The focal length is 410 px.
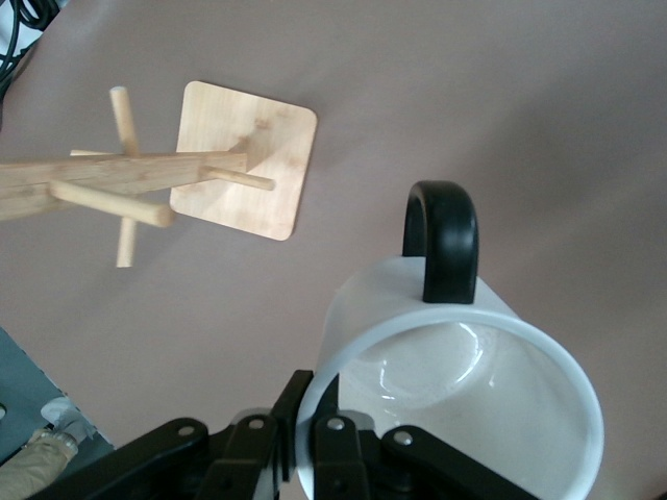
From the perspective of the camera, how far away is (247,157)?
484 mm

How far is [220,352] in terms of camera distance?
0.572m

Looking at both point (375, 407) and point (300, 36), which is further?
point (300, 36)

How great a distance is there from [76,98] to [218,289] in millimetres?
300

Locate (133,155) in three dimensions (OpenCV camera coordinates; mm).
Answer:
(-140, -68, 278)

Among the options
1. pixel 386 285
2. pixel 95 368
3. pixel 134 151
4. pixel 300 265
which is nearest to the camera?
pixel 386 285

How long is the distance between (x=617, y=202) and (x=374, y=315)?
0.455m

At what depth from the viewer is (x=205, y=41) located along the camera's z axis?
46.8 cm

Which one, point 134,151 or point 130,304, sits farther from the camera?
point 130,304

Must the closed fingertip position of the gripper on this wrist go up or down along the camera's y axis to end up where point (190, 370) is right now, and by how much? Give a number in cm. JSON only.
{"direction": "down", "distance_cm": 10.7}

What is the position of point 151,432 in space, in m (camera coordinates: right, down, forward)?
(-0.052, 0.050, 0.113)

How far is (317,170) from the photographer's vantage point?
0.489 m

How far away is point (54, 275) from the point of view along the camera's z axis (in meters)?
0.577

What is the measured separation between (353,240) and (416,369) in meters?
0.317

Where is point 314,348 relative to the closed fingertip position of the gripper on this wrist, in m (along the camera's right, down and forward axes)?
(-0.021, 0.066, 0.386)

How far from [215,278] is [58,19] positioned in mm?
365

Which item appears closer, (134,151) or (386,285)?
(386,285)

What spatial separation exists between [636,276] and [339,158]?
37.7 cm

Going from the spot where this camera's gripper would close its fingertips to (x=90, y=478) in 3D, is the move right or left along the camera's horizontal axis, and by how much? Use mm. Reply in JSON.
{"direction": "left", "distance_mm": 47}

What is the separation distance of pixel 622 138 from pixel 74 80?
65.0 cm

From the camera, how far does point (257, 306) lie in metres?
0.546

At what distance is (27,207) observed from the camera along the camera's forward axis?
7.44 inches

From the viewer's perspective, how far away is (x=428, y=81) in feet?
1.470

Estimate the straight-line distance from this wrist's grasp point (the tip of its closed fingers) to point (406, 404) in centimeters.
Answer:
5.8

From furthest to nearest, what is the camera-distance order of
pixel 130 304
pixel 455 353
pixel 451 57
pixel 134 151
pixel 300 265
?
pixel 130 304, pixel 300 265, pixel 451 57, pixel 134 151, pixel 455 353

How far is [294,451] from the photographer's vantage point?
13.0cm

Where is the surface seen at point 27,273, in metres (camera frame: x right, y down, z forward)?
(-0.450, 0.028, 0.583)
